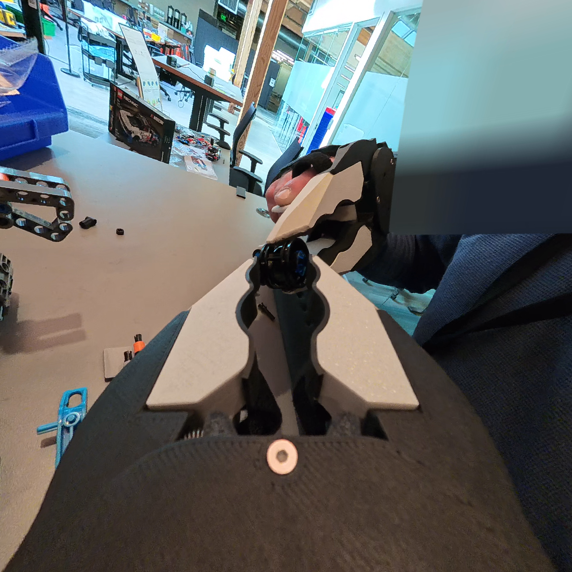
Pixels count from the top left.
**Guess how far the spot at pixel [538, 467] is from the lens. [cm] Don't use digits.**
fifteen centimetres

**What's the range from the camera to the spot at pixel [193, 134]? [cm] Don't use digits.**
two hundred seventeen centimetres

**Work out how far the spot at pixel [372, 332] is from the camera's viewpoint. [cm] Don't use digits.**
eight centimetres

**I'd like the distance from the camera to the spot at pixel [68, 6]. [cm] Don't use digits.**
three hundred fifty-five centimetres

